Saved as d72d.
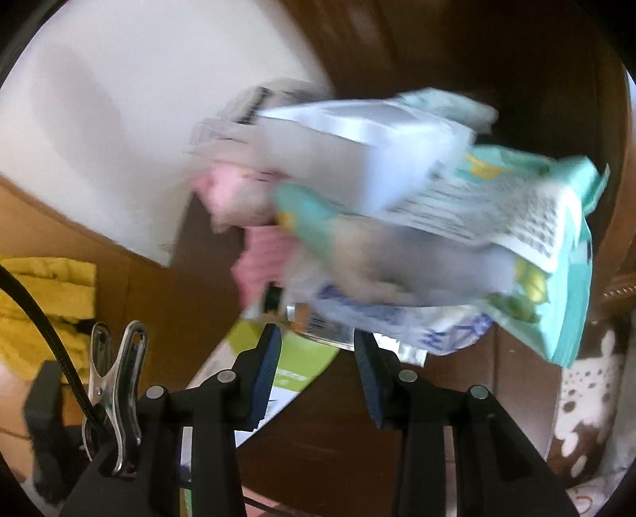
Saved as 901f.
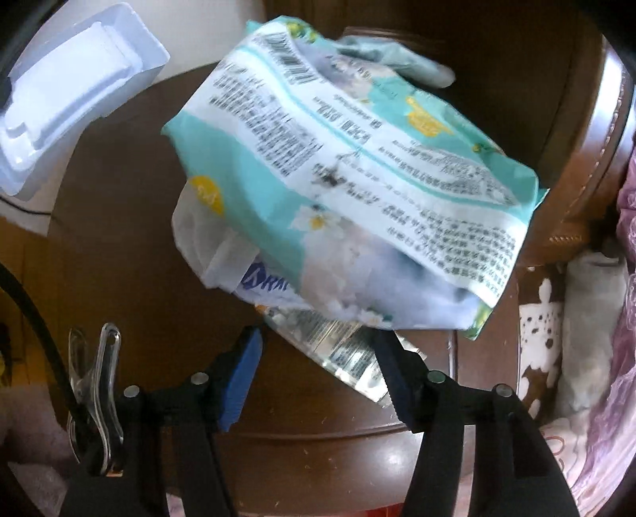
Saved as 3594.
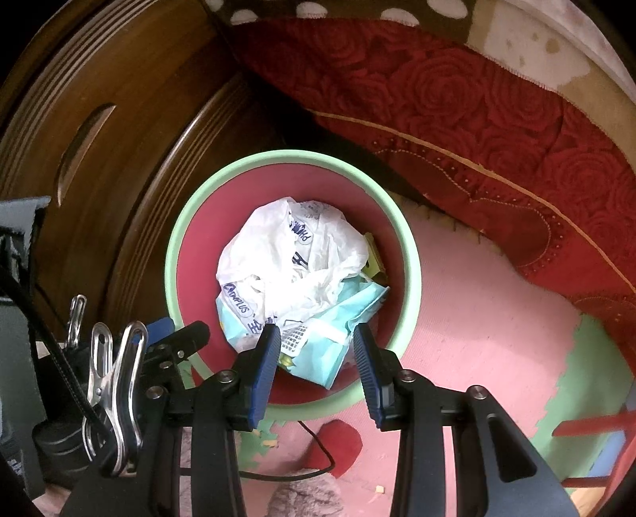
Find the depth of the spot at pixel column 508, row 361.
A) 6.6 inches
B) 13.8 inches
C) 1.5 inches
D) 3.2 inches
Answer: B) 13.8 inches
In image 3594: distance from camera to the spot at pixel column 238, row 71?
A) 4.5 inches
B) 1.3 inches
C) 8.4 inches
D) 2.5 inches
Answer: C) 8.4 inches
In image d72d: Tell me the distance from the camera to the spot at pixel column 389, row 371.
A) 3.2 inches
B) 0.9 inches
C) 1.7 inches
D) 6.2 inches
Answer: A) 3.2 inches
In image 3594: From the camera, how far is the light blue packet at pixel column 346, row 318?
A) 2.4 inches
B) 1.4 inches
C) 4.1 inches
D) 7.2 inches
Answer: D) 7.2 inches
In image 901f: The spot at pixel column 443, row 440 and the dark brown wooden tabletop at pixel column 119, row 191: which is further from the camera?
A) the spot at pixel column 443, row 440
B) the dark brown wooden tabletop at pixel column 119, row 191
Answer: B) the dark brown wooden tabletop at pixel column 119, row 191
